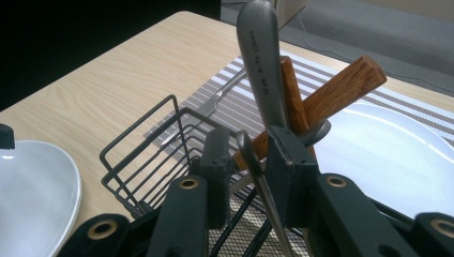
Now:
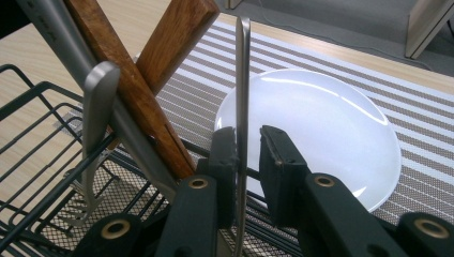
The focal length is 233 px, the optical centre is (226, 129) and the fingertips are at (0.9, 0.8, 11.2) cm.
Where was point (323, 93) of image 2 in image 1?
[394, 129]
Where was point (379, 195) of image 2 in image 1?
out of view
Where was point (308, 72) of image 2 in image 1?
[377, 107]
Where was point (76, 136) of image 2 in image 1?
[187, 152]
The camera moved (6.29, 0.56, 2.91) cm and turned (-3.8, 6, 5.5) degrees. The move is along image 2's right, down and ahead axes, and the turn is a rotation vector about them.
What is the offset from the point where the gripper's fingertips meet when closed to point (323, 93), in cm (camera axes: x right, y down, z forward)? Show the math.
Match in image 1: (394, 129)
Lens distortion: small
Without the rotation = (394, 129) rotated by (3.8, -6, -5.5) degrees = (359, 100)
Shift in x = 359 - 323 = 36 px
Pixels from centre = 359 - 226 = 133 px
Depth = (focal length × move right - pixels from centre × move ahead) / shift = (233 × 6.29 - 133 × 2.91) / 36 = (1465.57 - 387.03) / 36 = 1078.54 / 36 = 30.0 cm
Right of the camera = (x - centre x) × depth / focal length = (323 - 226) × 30.0 / 233 = 12.5 cm
Down from the camera = (y - centre y) × depth / focal length = (93 - 129) × 30.0 / 233 = -4.6 cm
Offset = (right, down, depth) - fingertips = (12.5, -4.6, 30.0) - (0.9, 0.8, 11.2) = (11.6, -5.4, 18.8) cm
Is that point where the fingertips would close? no
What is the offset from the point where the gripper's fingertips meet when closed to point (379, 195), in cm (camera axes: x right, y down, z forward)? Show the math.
Match in image 1: out of view, so can't triangulate
Depth by eye ≈ 22.0 cm
Right of the camera ≈ 14.6 cm
Down from the camera ≈ 6.3 cm
Offset = (right, down, depth) - fingertips = (14.6, 6.3, 22.0) - (0.9, 0.8, 11.2) = (13.7, 5.5, 10.8) cm
Is that point where the fingertips would close? no
